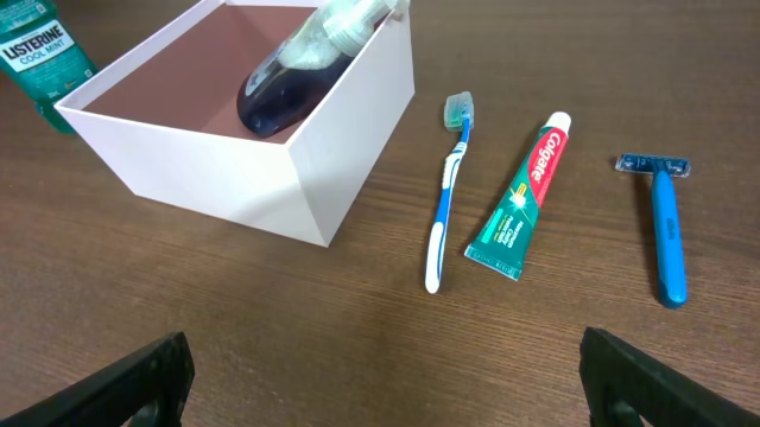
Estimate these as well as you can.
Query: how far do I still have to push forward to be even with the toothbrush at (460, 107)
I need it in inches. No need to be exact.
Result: 10 in.
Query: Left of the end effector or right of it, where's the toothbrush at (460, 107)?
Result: I'd say right.
